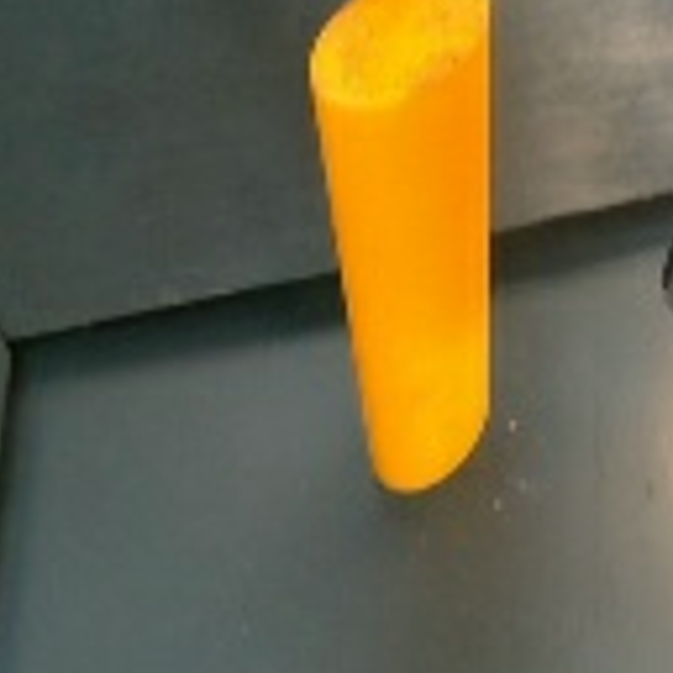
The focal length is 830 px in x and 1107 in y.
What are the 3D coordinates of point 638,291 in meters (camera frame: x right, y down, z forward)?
(0.087, -0.009, 0.228)

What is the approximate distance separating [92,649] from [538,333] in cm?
12.7

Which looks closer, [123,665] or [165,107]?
[123,665]

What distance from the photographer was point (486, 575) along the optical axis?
0.655ft

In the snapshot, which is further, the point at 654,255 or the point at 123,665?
the point at 654,255

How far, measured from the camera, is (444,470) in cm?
20.8

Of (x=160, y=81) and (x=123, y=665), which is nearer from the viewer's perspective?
(x=123, y=665)

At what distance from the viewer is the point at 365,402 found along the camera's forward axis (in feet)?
0.638

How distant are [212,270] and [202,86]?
0.125ft

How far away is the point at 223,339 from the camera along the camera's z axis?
0.242 meters

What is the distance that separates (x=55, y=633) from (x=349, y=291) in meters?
0.099

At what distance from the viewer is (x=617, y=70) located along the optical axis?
8.85 inches

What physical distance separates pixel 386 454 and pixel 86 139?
0.346ft

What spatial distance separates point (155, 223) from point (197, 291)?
0.018 m

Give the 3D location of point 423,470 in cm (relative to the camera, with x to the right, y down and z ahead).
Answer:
(2.2, 2.4, 20.5)

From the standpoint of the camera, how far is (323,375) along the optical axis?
232mm

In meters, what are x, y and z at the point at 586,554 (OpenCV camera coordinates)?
(0.061, 0.040, 0.198)

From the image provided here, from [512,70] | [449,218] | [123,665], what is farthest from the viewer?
[512,70]

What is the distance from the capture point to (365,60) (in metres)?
0.137

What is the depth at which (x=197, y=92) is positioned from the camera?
22.9cm

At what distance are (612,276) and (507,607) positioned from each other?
0.081m

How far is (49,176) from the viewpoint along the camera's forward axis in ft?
0.768

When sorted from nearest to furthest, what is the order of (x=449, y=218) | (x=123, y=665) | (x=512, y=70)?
(x=449, y=218), (x=123, y=665), (x=512, y=70)
